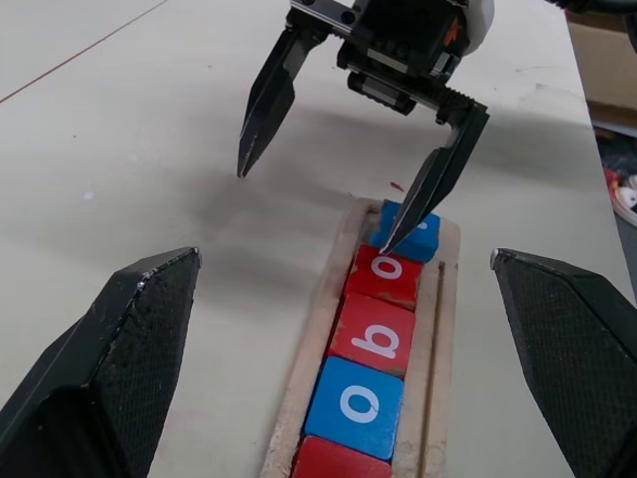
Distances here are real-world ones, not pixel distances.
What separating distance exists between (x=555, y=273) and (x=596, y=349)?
1.6 cm

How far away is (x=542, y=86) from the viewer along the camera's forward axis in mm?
360

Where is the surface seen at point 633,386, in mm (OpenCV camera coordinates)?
(44, 21, 60)

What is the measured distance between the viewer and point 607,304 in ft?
0.227

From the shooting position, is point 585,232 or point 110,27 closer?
point 585,232

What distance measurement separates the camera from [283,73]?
0.192 meters

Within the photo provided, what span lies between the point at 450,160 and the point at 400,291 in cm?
5.8

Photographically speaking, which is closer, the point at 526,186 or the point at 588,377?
the point at 588,377

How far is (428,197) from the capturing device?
0.570 feet

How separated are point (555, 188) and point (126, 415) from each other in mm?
272

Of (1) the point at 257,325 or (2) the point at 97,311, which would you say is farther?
(1) the point at 257,325

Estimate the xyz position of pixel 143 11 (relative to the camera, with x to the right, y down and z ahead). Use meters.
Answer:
(-0.157, -0.205, 0.373)

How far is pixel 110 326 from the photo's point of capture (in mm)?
62

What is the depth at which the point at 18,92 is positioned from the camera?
26.6 cm

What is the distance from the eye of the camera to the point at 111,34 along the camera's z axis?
0.338 meters

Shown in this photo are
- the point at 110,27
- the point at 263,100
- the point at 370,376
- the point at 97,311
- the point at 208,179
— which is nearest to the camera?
the point at 97,311

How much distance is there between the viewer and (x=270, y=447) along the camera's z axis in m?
0.138

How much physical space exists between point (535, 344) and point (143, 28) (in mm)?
379

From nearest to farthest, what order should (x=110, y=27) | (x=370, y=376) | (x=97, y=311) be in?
(x=97, y=311) < (x=370, y=376) < (x=110, y=27)

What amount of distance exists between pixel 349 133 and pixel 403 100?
81mm

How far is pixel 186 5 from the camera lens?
0.389 m

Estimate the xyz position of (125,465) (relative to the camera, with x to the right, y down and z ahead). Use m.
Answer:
(-0.029, 0.034, 0.063)

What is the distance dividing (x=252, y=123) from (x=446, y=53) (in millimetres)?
86
